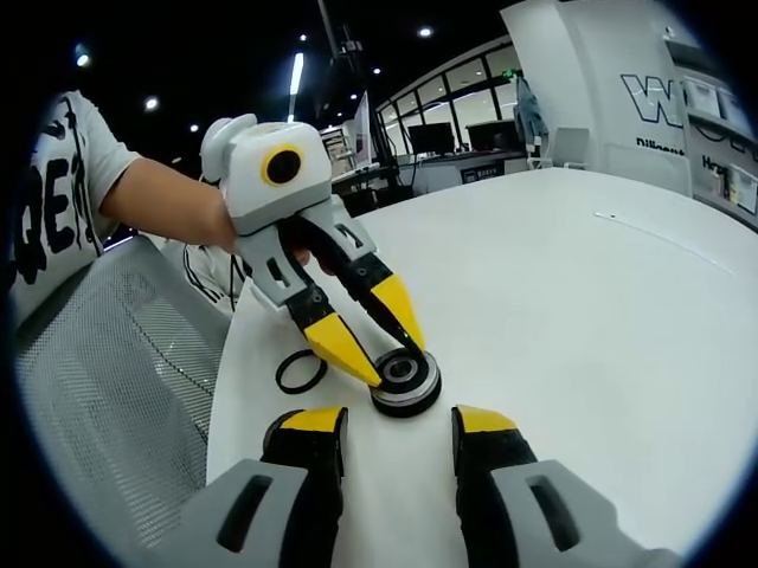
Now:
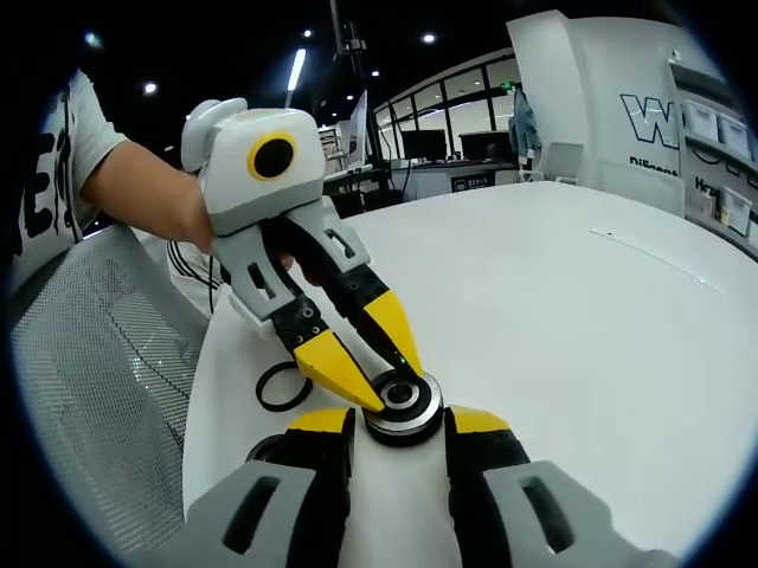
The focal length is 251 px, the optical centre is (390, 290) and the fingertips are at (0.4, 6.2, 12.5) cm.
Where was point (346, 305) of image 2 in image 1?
[356, 290]
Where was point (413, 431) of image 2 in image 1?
[412, 401]
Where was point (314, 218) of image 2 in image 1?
[325, 215]
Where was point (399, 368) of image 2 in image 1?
[403, 343]
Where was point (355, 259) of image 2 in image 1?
[363, 249]
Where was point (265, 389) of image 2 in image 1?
[285, 375]
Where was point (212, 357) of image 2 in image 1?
[236, 348]
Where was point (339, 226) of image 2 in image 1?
[348, 221]
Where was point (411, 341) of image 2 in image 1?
[413, 318]
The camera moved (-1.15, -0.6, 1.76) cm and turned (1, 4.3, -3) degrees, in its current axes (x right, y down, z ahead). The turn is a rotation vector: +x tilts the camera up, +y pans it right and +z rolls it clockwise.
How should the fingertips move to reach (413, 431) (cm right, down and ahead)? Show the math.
Same point in image 1: (412, 401)
Lens distortion: large, but it has little effect on this depth
Without the rotation = (412, 401) rotated by (-1, -4.3, 3) degrees = (387, 406)
Parallax in x = 387 - 413 = -26 px
Pixels from centre = 387 - 390 = -3 px
Depth = (focal length · move right - pixels from centre · move ahead) / parallax = (251 · (-1.15) - (-3) · 1.76) / (-26) = (-288.65 - (-5.28)) / (-26) = -283.37 / (-26) = 10.9 cm
Right of the camera ≈ 1.1 cm
Down from the camera ≈ 6.9 cm
Offset = (right, down, depth) - fingertips = (1.1, 6.9, 10.9) - (0.4, 6.2, 12.5) = (0.7, 0.7, -1.6) cm
Between the fingers? yes
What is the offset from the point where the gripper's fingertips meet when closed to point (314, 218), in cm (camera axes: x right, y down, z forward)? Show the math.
Same point in image 1: (325, 215)
Lens distortion: small
Without the rotation = (325, 215) rotated by (-1, -4.3, 3) degrees = (309, 214)
Parallax in x = 309 - 314 = -5 px, too small to triangulate
Depth ≈ 14.4 cm
Right of the camera ≈ -4.7 cm
Down from the camera ≈ -4.4 cm
Offset = (right, down, depth) - fingertips = (-4.7, -4.4, 14.4) - (0.4, 6.2, 12.5) = (-5.1, -10.6, 1.9) cm
Between the fingers? no
